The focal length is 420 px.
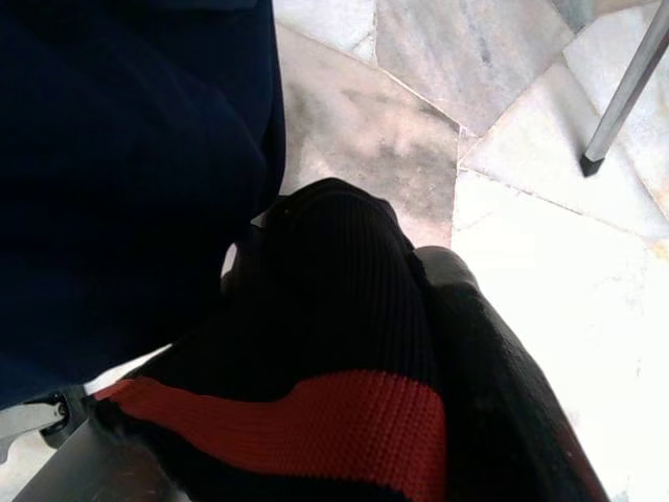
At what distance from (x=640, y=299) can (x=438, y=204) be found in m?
0.371

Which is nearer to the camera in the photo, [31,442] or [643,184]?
[31,442]

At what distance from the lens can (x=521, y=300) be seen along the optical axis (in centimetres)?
66.9

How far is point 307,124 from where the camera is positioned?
0.635 metres

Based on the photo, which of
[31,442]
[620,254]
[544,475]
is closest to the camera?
[544,475]

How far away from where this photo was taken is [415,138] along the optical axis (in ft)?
2.128

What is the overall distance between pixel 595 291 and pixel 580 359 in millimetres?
112

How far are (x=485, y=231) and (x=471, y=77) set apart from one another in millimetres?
239

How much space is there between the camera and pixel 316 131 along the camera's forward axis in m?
0.636

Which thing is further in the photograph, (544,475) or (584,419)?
(584,419)

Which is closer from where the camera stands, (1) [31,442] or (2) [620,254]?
(1) [31,442]

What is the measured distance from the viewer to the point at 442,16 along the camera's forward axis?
65.1cm

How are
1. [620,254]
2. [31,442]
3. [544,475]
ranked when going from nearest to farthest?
[544,475]
[31,442]
[620,254]

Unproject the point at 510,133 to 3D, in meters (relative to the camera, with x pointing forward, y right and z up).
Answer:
(0.662, 0.273, 0.180)

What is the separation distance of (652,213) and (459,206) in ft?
1.067

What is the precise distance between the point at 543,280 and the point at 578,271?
0.062 meters

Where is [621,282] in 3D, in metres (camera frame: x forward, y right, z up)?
(0.685, 0.462, -0.055)

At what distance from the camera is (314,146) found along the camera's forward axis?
636 millimetres

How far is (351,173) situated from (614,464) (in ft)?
2.092

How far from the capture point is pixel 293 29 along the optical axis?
63.1 centimetres

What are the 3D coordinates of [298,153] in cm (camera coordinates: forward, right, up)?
(63.4, -5.6, 14.2)

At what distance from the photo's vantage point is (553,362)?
0.679m

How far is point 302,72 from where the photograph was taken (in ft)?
2.078
